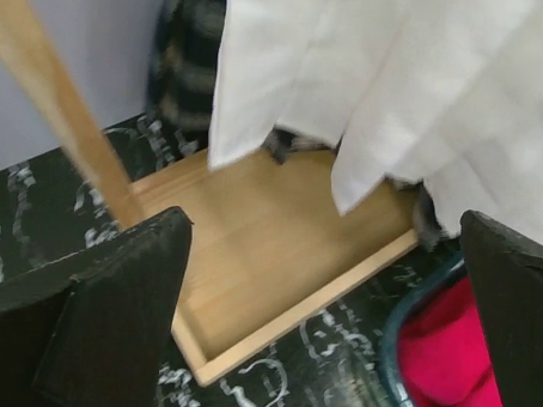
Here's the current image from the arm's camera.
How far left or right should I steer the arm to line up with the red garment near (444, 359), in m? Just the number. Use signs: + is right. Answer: +0.110
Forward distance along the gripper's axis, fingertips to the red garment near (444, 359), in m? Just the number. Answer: 0.070
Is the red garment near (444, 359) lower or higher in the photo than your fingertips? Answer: lower
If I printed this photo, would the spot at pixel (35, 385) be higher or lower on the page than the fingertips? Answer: lower
